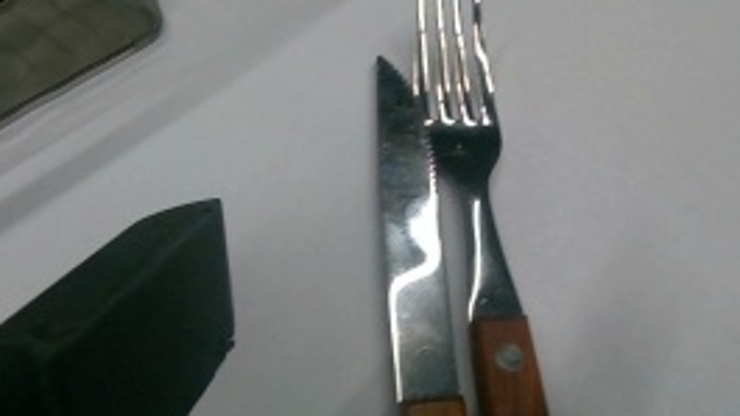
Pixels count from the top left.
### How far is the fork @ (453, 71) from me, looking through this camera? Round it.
It's about 20 centimeters away.

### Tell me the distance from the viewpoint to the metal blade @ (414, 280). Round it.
Roughly 14 centimeters.

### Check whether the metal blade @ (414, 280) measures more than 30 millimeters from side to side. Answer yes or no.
No

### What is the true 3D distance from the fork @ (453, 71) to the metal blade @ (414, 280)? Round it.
About 8 centimeters apart.

